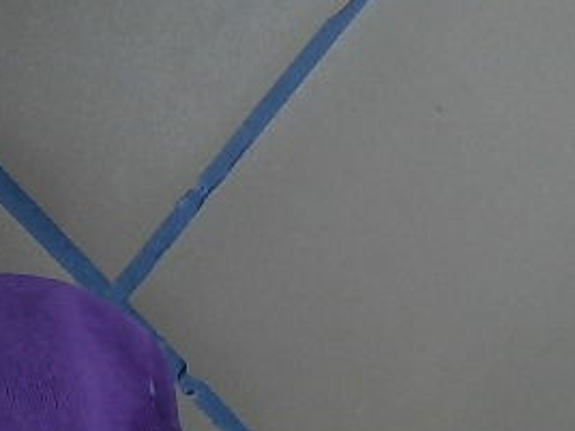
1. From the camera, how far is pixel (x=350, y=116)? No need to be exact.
The image puts pixel (x=350, y=116) at a depth of 469 mm.
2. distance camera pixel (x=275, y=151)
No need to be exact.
The image puts pixel (x=275, y=151) at a depth of 444 mm.
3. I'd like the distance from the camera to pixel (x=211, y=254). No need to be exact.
The camera is separated from pixel (x=211, y=254) by 427 mm.
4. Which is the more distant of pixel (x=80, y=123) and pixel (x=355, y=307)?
Comparing how far pixel (x=80, y=123) and pixel (x=355, y=307) are from the camera, the farther is pixel (x=355, y=307).
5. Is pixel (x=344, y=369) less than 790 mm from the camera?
yes
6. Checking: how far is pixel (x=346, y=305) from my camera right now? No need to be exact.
Pixel (x=346, y=305) is at a depth of 479 mm.
